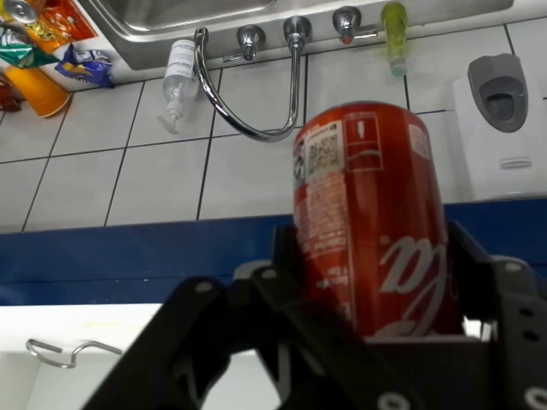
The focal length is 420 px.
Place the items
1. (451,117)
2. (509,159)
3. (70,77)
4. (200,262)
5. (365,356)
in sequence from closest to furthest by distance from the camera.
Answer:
(365,356) < (200,262) < (509,159) < (451,117) < (70,77)

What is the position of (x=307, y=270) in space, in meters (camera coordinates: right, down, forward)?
(0.011, 0.021, 0.135)

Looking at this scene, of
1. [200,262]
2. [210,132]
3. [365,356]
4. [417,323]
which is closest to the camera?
[365,356]

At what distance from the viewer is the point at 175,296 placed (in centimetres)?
11.3

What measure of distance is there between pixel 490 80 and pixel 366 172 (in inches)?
24.10

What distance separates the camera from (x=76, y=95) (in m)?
1.04

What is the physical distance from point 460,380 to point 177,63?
2.829 ft

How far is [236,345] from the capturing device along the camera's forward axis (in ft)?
0.39

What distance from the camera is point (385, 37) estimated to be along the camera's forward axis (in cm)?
83.1

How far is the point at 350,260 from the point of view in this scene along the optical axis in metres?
0.13

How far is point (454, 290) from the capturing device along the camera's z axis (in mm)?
130

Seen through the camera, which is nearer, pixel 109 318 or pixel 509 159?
pixel 109 318

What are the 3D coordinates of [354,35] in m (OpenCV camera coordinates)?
(0.162, -0.340, 0.829)

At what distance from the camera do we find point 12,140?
102.8cm

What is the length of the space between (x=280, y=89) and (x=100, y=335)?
60.2cm

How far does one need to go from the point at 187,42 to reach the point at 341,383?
0.90 metres

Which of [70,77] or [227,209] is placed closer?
[227,209]

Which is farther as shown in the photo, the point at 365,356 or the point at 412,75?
the point at 412,75

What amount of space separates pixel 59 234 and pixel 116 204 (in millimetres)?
455

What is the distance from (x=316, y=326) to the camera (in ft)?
0.30

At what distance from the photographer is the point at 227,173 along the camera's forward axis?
2.625 ft

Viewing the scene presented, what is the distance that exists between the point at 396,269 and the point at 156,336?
0.227 ft

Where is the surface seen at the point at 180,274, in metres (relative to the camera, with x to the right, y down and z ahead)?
(-0.075, 0.056, 0.341)
